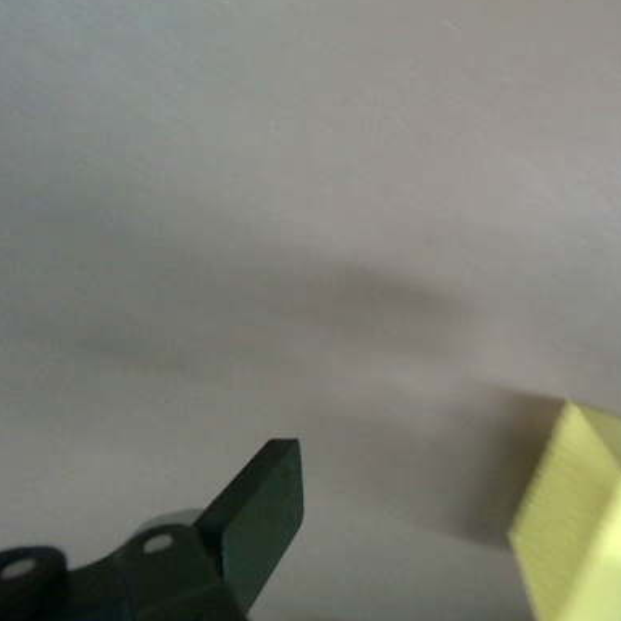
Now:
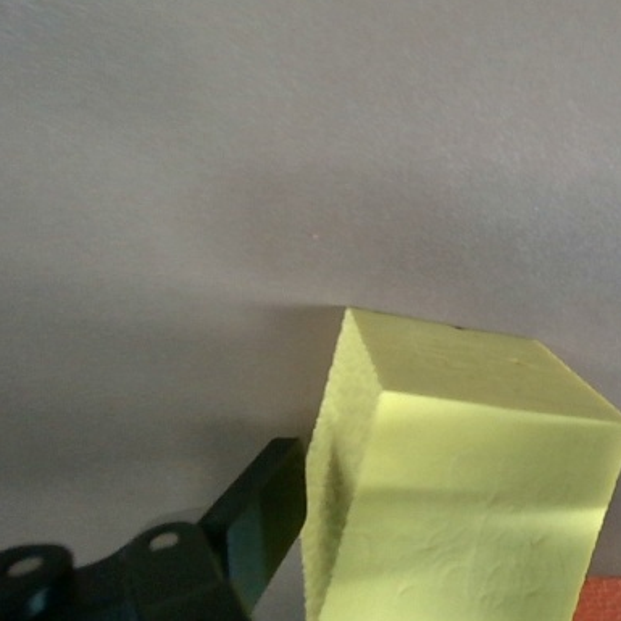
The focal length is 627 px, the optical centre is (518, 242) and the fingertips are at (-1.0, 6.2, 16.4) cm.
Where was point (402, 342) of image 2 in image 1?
[617, 439]
